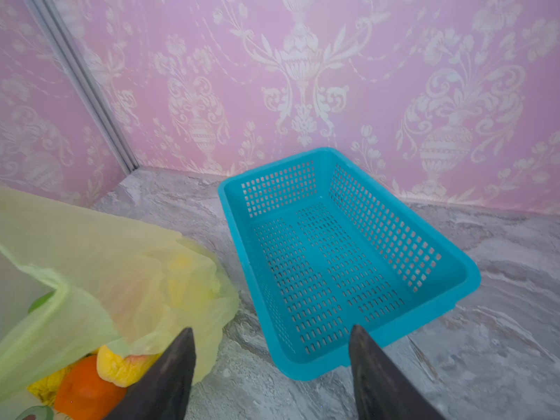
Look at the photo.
<question>With this view, which vertical direction should the gripper go to avoid bumping into the orange fruit at (89,397)?</question>
<answer>Up.</answer>
<question>is the robot hand on the right or left of the basket at (343,260) in this shot?</question>
<answer>Left.</answer>
<question>Given the orange fruit at (89,397), is the basket at (343,260) left or right of it in the image?</question>
<answer>Right.</answer>
<question>If the basket at (343,260) were slid to the orange fruit at (89,397), which way would it move in the image, down or up?</question>
<answer>Down.</answer>
